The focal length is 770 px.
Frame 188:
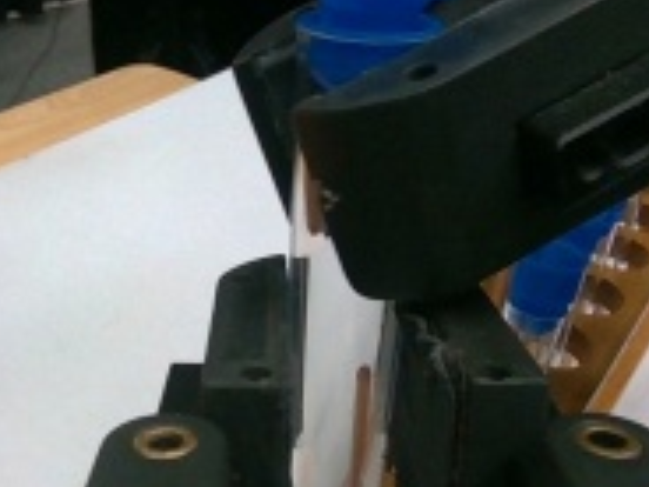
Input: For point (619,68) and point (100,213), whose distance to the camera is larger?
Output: Point (100,213).
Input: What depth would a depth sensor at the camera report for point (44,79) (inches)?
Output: 81.4 inches.
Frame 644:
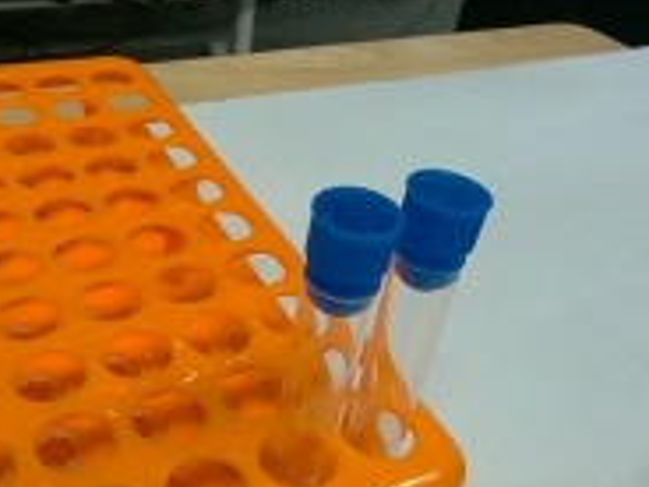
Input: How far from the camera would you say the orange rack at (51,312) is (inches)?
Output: 7.9 inches.
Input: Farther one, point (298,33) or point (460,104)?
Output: Point (298,33).
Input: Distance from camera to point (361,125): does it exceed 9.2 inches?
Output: Yes.
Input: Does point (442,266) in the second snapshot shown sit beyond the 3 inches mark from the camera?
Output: Yes.
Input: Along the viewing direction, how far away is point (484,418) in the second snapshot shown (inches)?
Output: 10.3 inches.
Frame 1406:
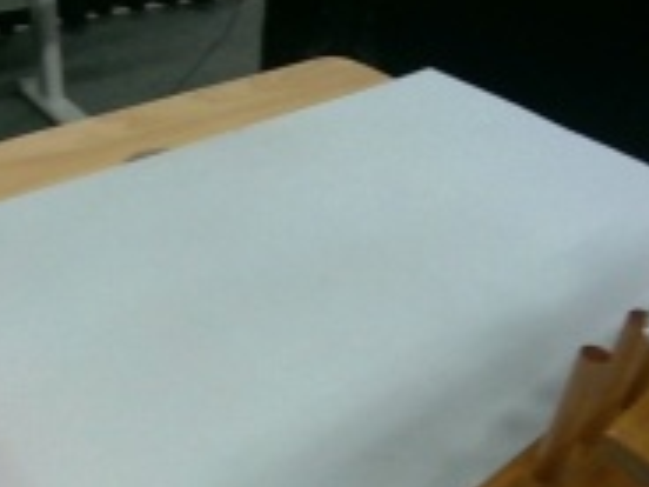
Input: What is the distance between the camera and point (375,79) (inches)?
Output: 25.5 inches.
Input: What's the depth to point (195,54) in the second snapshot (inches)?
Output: 79.0 inches.
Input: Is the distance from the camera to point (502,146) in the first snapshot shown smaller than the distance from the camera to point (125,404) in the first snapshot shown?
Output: Yes.
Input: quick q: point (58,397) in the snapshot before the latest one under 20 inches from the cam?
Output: Yes.
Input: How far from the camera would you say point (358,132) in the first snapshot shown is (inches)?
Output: 2.8 inches.
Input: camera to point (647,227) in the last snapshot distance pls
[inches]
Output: 18.2 inches.
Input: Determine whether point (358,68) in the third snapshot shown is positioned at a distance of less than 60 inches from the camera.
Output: Yes.
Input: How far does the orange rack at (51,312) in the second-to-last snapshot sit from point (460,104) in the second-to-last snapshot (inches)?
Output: 12.8 inches.
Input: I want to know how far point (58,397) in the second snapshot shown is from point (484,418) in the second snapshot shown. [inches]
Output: 5.7 inches.
